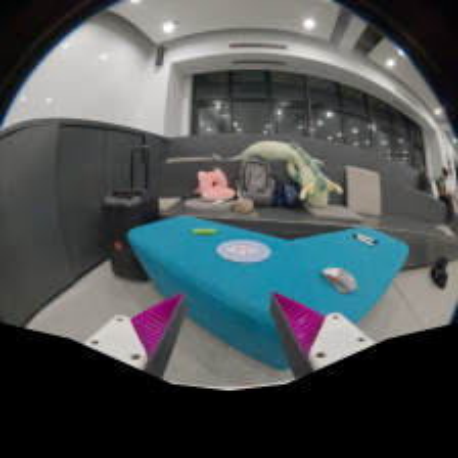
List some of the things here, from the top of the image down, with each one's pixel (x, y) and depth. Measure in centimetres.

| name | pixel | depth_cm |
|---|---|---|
| gray backpack | [254, 180] | 146.7 |
| pink plush toy | [211, 185] | 157.8 |
| beige cushion | [362, 185] | 137.7 |
| green dragon plush toy | [315, 187] | 124.7 |
| dark blue bag | [283, 195] | 147.7 |
| beige cushion | [166, 205] | 136.6 |
| black rolling speaker | [129, 209] | 87.9 |
| beige cushion | [338, 213] | 120.7 |
| silver computer mouse | [340, 279] | 40.8 |

